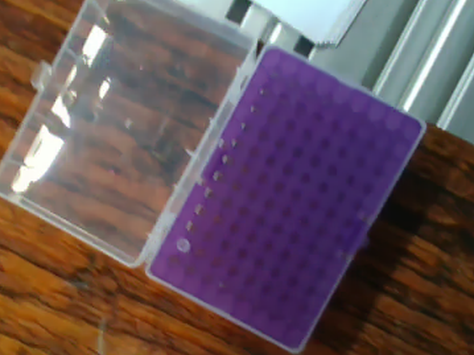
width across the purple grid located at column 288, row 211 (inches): 3.1
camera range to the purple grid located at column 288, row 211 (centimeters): 27.5
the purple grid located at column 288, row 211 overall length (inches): 4.6
